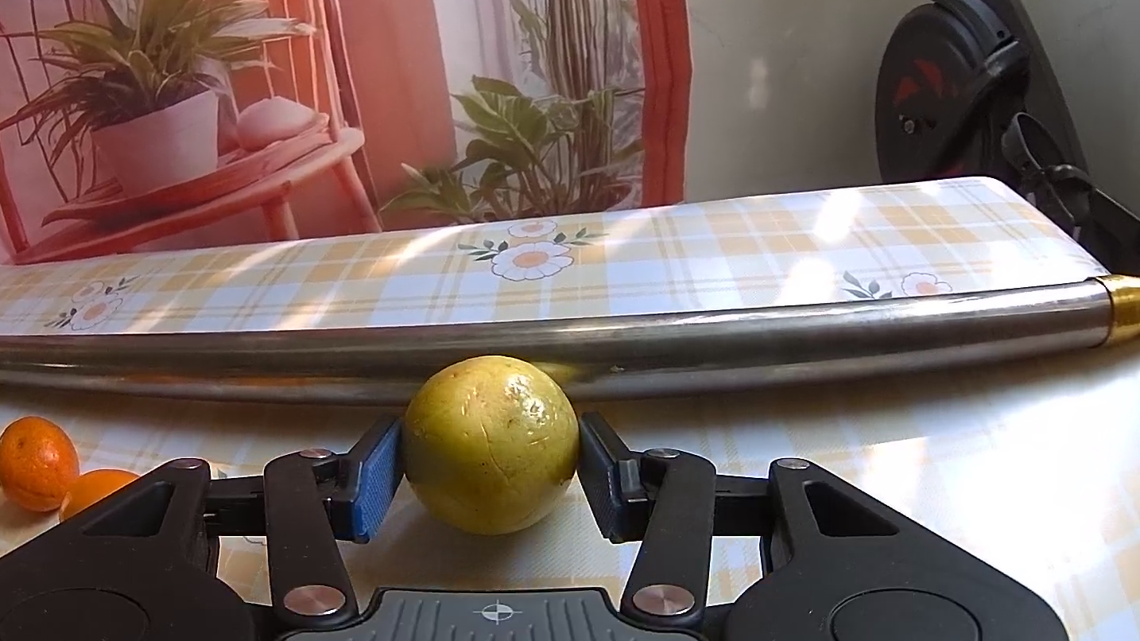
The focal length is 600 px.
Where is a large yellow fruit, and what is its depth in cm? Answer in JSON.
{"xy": [494, 472], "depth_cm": 12.1}
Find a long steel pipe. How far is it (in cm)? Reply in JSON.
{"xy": [677, 348], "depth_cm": 17.8}
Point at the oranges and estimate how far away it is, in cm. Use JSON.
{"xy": [35, 464], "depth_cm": 16.6}
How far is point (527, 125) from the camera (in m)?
0.732
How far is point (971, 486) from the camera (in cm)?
13.0
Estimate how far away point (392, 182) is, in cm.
69.3
